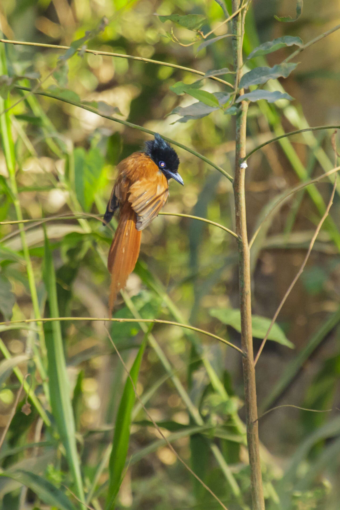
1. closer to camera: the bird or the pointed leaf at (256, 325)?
bird
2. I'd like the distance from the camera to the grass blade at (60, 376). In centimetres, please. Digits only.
69
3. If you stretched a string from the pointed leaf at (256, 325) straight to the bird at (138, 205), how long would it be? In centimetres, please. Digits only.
19
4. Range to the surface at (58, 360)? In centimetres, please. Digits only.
69
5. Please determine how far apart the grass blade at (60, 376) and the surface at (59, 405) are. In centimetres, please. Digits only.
3
